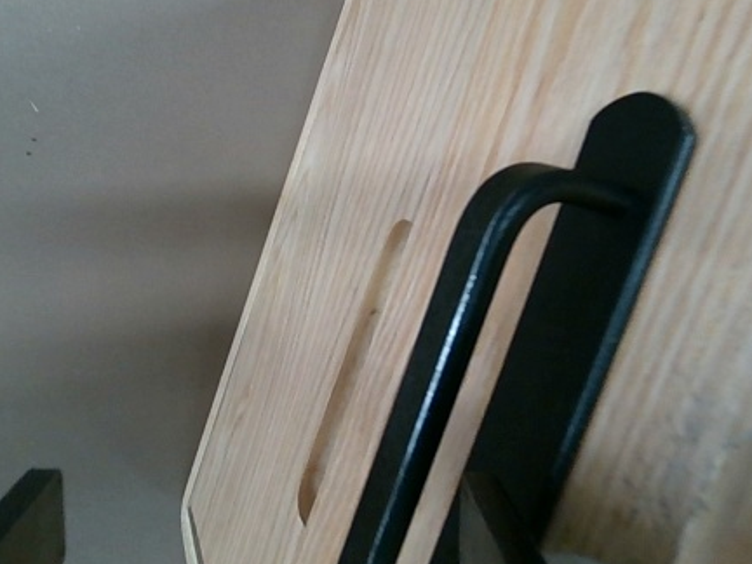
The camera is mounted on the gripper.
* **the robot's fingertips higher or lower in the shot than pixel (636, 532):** higher
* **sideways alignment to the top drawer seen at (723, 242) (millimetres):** 89 to the right
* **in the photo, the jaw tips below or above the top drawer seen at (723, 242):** below
